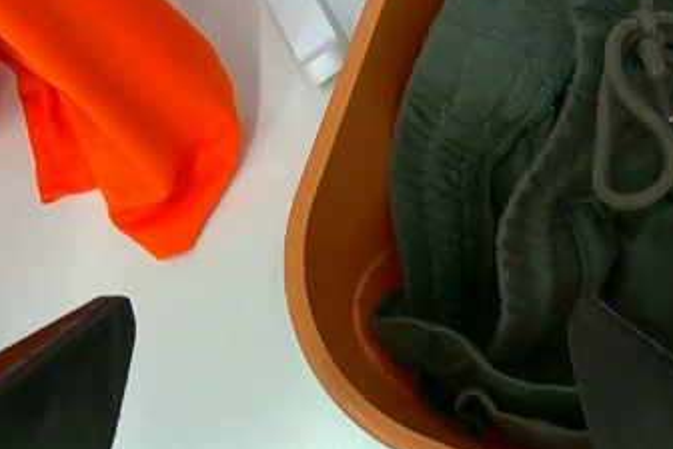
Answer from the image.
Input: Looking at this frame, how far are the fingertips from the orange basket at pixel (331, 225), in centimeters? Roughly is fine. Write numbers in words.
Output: Fifteen centimetres
